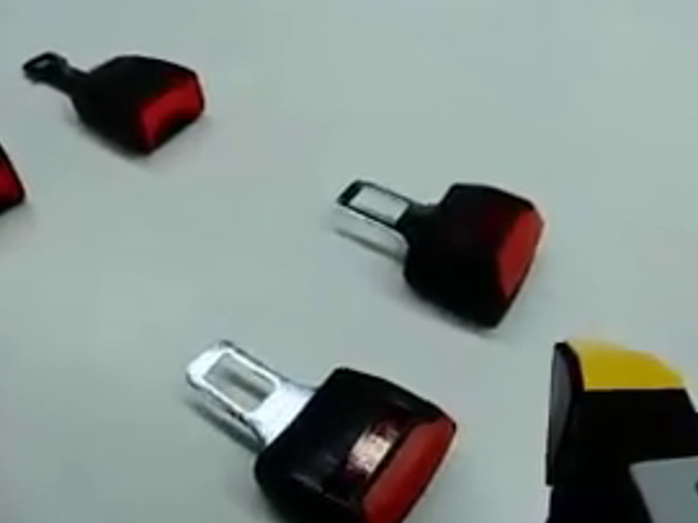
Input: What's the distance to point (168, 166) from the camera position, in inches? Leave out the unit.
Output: 10.7
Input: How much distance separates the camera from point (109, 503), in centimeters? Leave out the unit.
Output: 16.1
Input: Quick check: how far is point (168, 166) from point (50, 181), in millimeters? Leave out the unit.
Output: 67
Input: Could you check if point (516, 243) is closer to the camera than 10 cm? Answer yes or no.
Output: No
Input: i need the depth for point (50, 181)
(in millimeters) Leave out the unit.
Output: 258
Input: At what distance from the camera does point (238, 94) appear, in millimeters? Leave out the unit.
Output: 315
